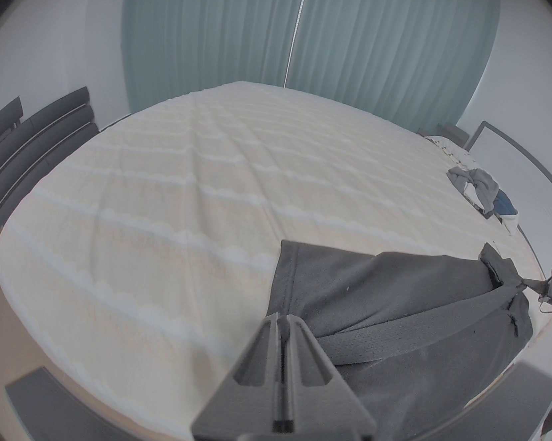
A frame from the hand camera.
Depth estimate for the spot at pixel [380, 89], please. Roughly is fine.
I'd say 43 in.
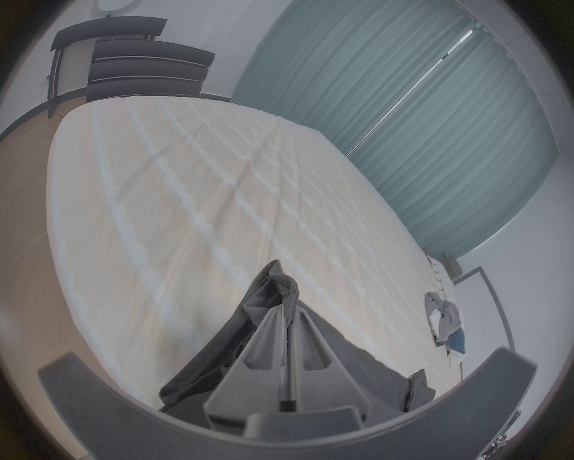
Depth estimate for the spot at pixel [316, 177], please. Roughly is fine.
I'd say 18 in.
